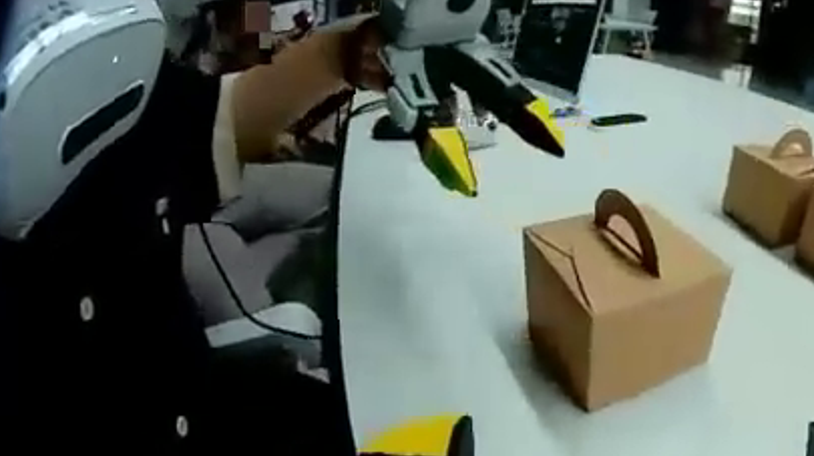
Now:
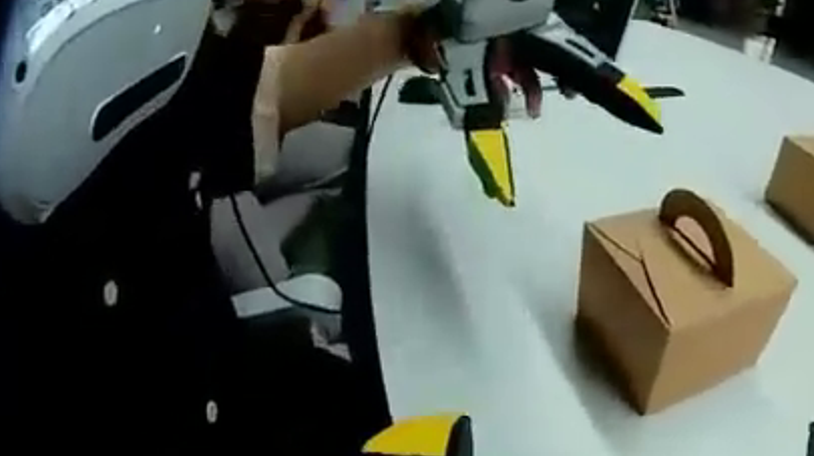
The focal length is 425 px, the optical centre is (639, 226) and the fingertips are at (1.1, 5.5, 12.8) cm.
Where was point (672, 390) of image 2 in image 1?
[613, 385]
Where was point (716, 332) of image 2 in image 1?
[646, 321]
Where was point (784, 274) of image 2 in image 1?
[717, 263]
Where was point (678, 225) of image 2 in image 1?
[610, 225]
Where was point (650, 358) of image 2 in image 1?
[582, 351]
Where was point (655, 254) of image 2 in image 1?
[586, 251]
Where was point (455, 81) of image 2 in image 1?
[404, 85]
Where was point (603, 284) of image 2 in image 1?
[541, 286]
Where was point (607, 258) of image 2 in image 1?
[541, 257]
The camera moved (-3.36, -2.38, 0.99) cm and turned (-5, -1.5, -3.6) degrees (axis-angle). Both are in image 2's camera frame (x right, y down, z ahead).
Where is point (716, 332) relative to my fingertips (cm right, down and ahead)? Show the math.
Same point in image 1: (646, 321)
Lens distortion: small
Without the rotation = (646, 321) rotated by (5, 1.5, 3.6) degrees = (652, 283)
Disparity in x = 652 - 716 = -64 px
Pixels from centre = 652 - 639 = 13 px
Depth = (focal length * move right - pixels from centre * move ahead) / disparity = (425 * (-3.36) - 13 * 0.99) / (-64) = (-1428 - 12.87) / (-64) = -1440.87 / (-64) = 22.5 cm
Right of the camera ~ 4.2 cm
Down from the camera ~ 5.8 cm
Offset = (right, down, depth) - fingertips = (4.2, 5.8, 22.5) - (1.1, 5.5, 12.8) = (3.1, 0.3, 9.7) cm
Would the fingertips close on that exact spot? no
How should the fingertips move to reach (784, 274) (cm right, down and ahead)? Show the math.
Same point in image 1: (717, 263)
Lens distortion: too large to triangulate
Depth ~ 24.2 cm
Right of the camera ~ 8.7 cm
Down from the camera ~ 2.9 cm
Offset = (right, down, depth) - fingertips = (8.7, 2.9, 24.2) - (1.1, 5.5, 12.8) = (7.6, -2.6, 11.4) cm
Would the fingertips close on that exact spot? no
